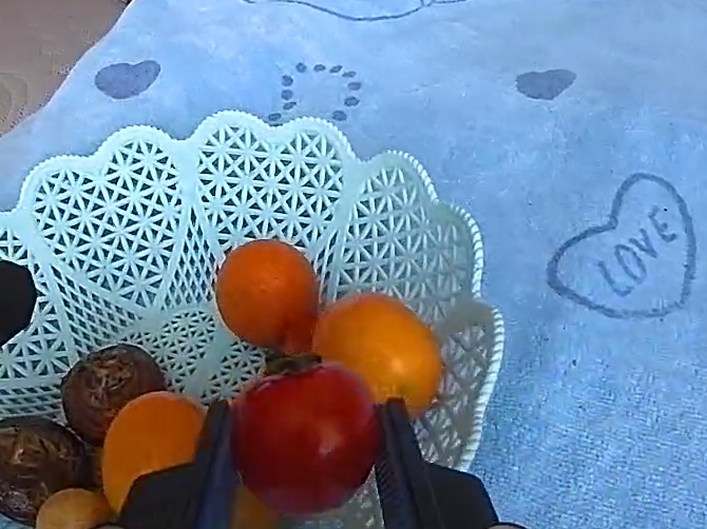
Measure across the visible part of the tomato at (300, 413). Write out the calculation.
Physical span ≈ 2.8 cm
Opposite edges: (289, 359), (320, 511)
Apparent span = sqrt((320 - 289)^2 + (511 - 359)^2) = 155 px
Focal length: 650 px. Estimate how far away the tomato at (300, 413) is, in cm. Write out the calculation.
Depth = focal length * physical span / apparent span = 650 * 2.8 / 155 = 11.7 cm
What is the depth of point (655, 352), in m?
0.204
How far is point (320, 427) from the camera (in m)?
0.107
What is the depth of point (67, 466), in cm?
19.6
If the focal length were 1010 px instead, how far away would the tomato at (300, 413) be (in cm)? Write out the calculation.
Depth = focal length * physical span / apparent span = 1010 * 2.8 / 155 = 18.2 cm
